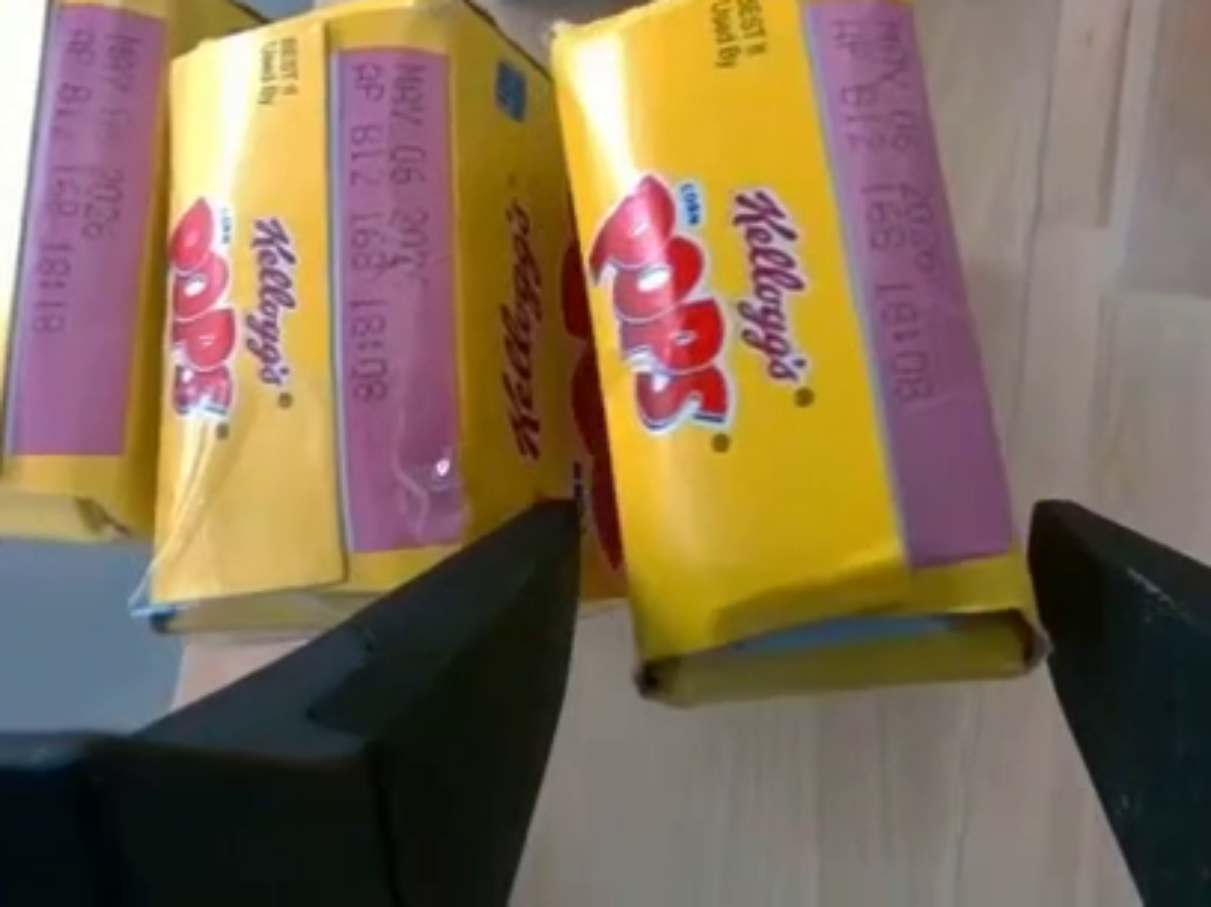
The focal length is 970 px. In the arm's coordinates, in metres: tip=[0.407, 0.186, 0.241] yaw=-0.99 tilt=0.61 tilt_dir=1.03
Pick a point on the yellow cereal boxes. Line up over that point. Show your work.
Yellow cereal boxes: pixel (769, 313)
Spot straight below the gripper: (819, 547)
Error right in the image ≈ 0.000 m
Error up in the image ≈ 0.023 m
Image right, in the arm's axes = (cos(yaw), sin(yaw)) = (cos(-0.99), sin(-0.99)) = (0.549, -0.836)
Image up, in the arm's axes = (-sin(yaw), cos(yaw)) = (0.836, 0.549)
Move = error right × image right + error up × image up = 0.000 × (0.549, -0.836) + 0.023 × (0.836, 0.549) = (0.019, 0.013) m
Goal = tip + move = (0.407, 0.186) + (0.019, 0.013) = (0.426, 0.199) m
Distance to move = √(0.019² + 0.013²) = 0.023 m
Already lined up (within 0.02 m)? 0.023 ≥ 0.02, so no
